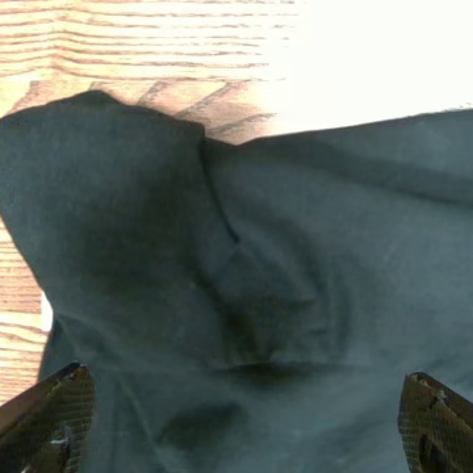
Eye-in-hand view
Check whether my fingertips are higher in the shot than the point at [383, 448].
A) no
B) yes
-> B
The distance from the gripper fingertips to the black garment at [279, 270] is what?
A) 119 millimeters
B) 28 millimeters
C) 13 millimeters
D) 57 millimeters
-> A
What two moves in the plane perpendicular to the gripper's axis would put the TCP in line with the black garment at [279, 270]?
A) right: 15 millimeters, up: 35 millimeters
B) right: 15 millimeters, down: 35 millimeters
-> B
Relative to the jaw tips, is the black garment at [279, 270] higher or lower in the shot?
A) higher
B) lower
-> A
